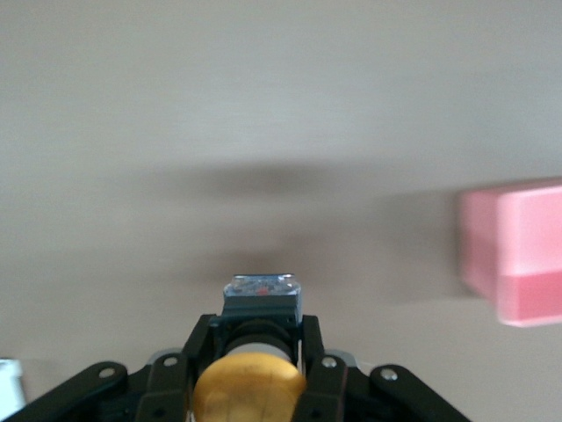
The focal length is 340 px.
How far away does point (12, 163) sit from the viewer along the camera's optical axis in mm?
297

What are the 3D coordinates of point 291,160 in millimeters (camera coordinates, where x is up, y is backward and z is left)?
(47, -307, -7)

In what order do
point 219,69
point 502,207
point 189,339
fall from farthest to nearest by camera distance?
1. point 219,69
2. point 502,207
3. point 189,339

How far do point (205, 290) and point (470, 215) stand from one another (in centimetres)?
26.0

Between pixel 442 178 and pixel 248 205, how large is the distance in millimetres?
183

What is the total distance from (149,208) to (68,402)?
228mm

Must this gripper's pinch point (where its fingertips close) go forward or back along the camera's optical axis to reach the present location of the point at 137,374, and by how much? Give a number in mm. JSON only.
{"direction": "back", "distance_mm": 46}

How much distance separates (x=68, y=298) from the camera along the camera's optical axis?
0.32 m

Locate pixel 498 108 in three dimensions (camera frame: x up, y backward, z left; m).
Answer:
(0.095, -0.308, -0.197)

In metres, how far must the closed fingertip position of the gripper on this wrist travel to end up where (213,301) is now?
0.17

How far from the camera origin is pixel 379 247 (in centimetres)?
32.6

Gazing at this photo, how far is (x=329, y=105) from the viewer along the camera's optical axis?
0.30 meters

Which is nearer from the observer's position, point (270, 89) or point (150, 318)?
point (270, 89)

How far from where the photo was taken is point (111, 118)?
294 millimetres

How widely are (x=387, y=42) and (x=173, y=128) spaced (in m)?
0.20

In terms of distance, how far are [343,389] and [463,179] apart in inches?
10.87

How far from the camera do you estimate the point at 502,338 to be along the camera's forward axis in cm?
34.9

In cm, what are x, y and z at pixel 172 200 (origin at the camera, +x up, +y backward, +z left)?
(1.1, -30.8, 10.0)

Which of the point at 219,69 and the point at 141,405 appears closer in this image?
the point at 141,405

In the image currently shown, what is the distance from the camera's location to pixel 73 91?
0.947 feet

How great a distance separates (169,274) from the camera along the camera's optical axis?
32.0cm

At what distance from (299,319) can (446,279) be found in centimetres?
24.1

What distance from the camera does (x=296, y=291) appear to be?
0.16 metres

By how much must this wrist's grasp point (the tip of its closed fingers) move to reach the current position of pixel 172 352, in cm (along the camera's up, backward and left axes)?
(0.9, 4.0, 3.0)

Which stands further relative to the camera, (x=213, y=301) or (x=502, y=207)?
(x=213, y=301)

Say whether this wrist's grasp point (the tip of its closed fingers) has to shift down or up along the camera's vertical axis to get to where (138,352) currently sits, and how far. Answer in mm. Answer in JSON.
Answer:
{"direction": "down", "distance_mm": 79}

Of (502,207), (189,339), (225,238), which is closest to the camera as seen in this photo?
(189,339)
